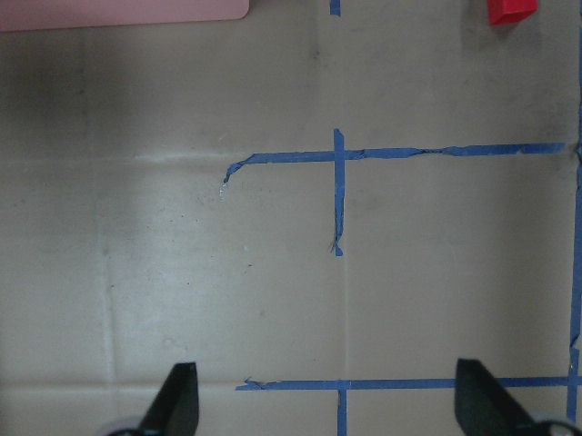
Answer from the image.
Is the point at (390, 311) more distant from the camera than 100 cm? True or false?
false
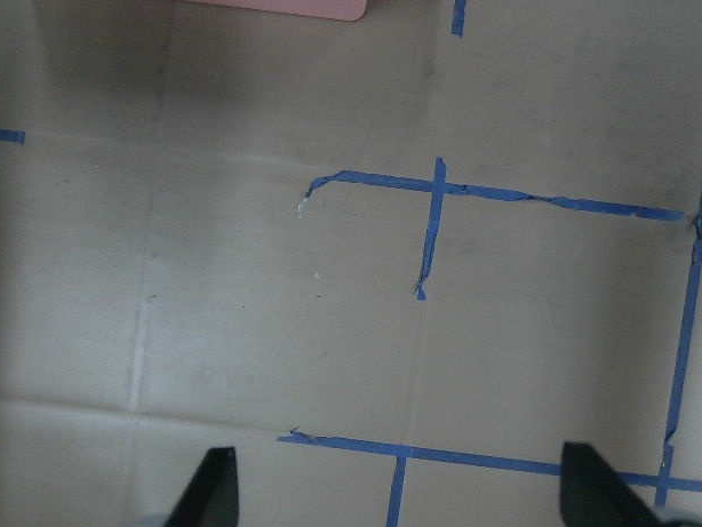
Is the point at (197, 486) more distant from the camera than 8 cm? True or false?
true
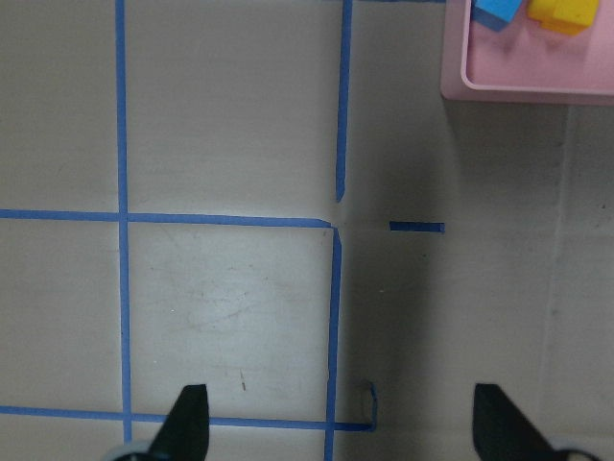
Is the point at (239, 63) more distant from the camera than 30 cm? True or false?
true
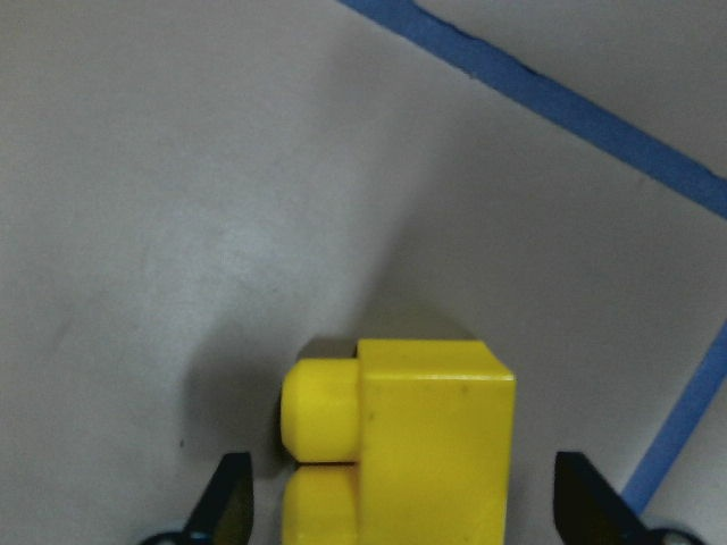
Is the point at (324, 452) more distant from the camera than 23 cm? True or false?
false
